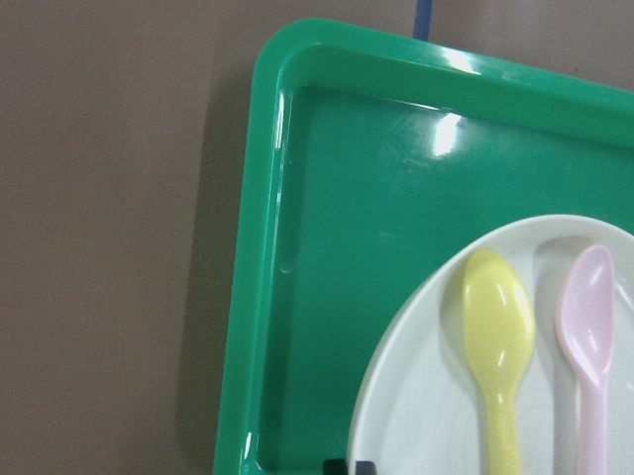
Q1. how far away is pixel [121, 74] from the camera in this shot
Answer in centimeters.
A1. Approx. 23.5 cm

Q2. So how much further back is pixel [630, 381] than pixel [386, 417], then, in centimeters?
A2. Approx. 3.6 cm

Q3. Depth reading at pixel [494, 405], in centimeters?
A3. Approx. 17.8 cm

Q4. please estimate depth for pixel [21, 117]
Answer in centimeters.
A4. Approx. 22.3 cm

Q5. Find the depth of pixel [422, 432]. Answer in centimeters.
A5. Approx. 16.7 cm

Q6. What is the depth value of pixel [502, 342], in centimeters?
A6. Approx. 17.5 cm

